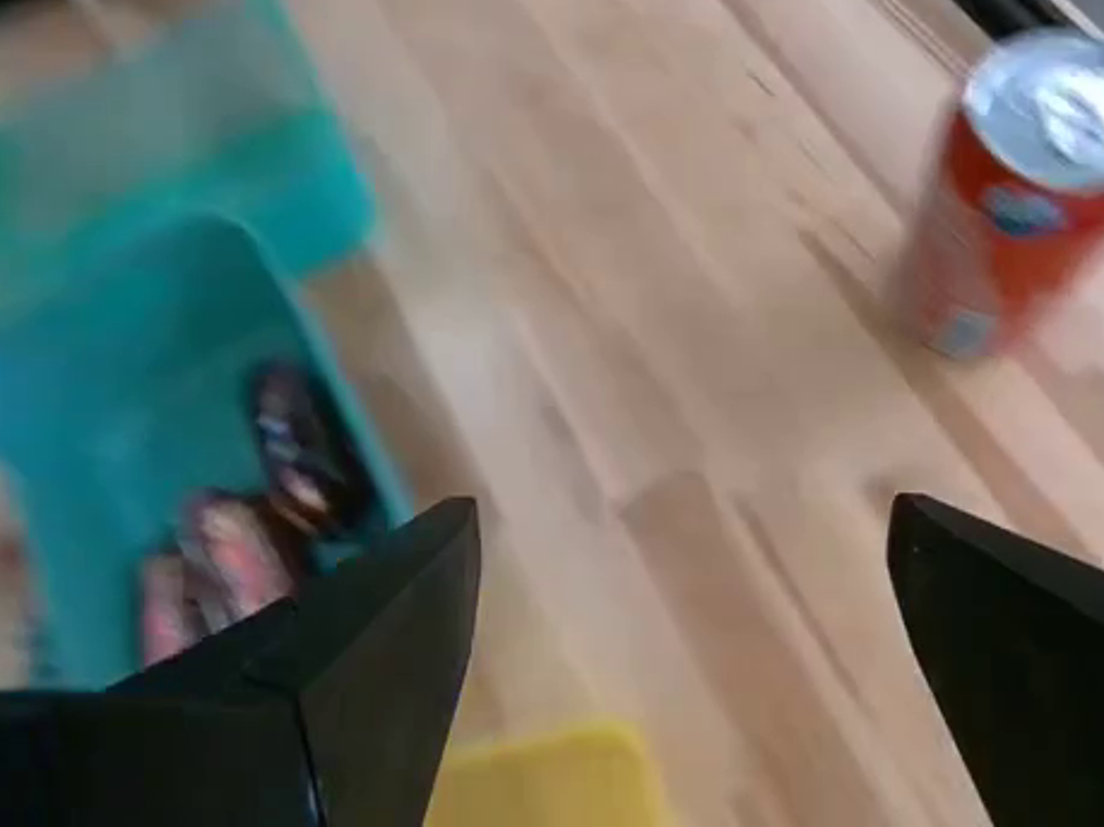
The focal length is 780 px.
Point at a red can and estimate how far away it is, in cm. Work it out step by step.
Pixel: (1064, 133)
Edges: (950, 123), (1092, 256)
Span in the image = √((1092 − 950)² + (256 − 123)²) = 195 px
True span ≈ 6.1 cm
Depth = focal length × true span ÷ span in the image = 780 × 6.1 ÷ 195 = 24.4 cm
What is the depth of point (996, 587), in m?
0.080
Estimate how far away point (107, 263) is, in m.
0.311
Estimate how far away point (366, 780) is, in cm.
7.0
